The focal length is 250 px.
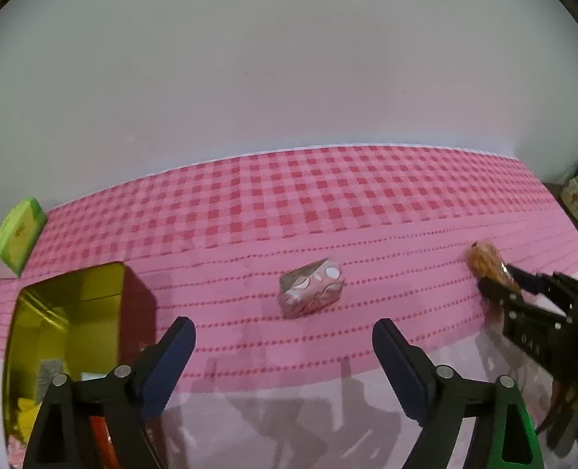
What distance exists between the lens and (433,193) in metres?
0.28

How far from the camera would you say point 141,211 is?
274 mm

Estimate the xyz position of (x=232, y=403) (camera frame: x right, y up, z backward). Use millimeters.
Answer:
(-38, -114, -137)

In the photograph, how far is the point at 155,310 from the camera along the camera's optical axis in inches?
7.17

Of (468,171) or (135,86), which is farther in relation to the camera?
(468,171)

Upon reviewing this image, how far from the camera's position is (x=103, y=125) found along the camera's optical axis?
0.25m

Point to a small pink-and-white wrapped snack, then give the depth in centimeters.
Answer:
[311, 287], 16.1 centimeters

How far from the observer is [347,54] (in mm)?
253

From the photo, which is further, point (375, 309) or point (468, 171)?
point (468, 171)

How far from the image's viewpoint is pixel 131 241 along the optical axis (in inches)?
9.43

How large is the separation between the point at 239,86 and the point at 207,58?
0.188 ft

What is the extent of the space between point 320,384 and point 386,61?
37.6 centimetres

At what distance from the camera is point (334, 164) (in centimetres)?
31.5

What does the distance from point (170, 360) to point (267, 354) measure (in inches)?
3.86

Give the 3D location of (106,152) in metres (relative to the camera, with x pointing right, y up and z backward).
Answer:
(-0.271, 0.129, -0.283)

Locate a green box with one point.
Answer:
(16, 236)

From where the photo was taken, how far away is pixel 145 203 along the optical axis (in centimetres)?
28.3

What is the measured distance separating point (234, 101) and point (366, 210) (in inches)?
8.41

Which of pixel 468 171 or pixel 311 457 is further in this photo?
pixel 468 171
